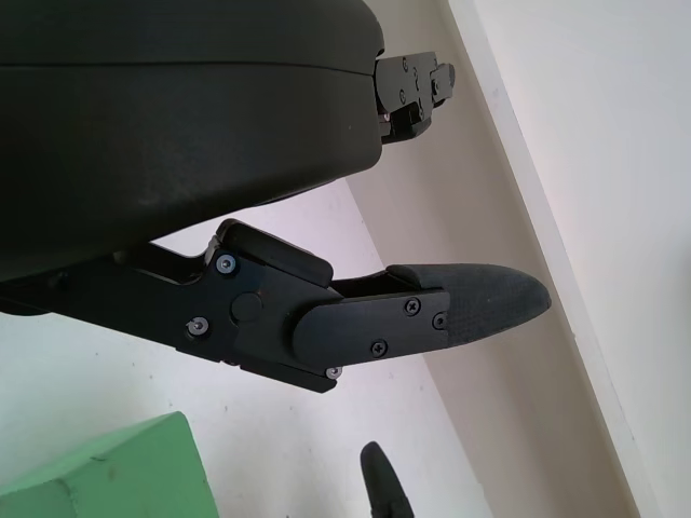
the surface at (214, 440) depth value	22.0 centimetres.
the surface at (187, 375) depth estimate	22.0 centimetres.
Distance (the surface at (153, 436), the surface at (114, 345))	7.8 centimetres.
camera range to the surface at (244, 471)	23.2 centimetres.
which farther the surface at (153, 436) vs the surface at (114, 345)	The surface at (114, 345).
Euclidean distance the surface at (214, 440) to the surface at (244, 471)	2.8 centimetres.
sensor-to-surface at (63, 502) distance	10.7 centimetres.
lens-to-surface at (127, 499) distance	11.8 centimetres.
